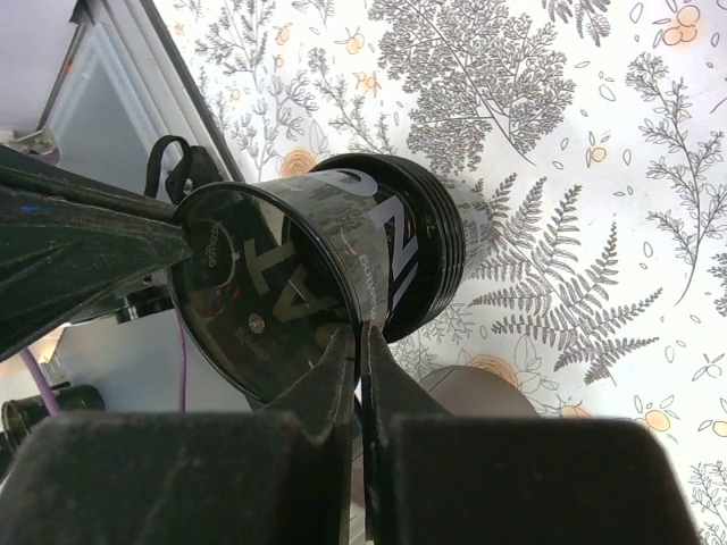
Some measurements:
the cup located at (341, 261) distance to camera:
5.3 in
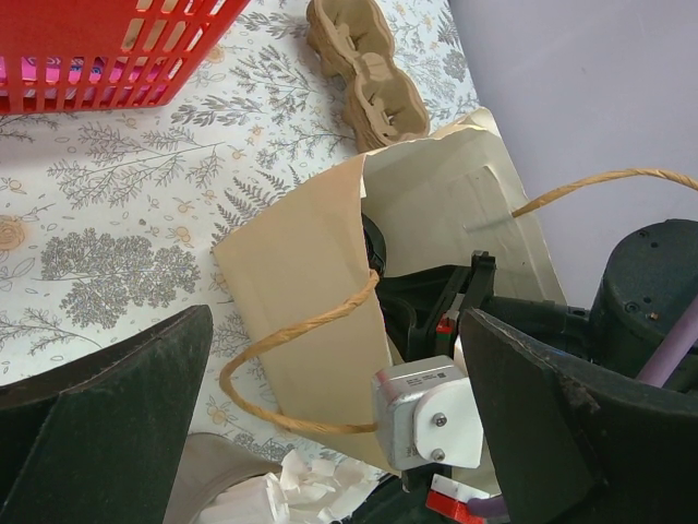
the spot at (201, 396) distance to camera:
16.0 in
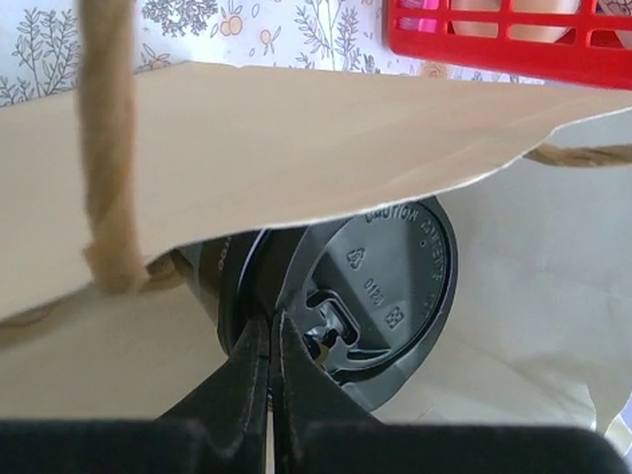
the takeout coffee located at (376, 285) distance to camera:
6.7 in
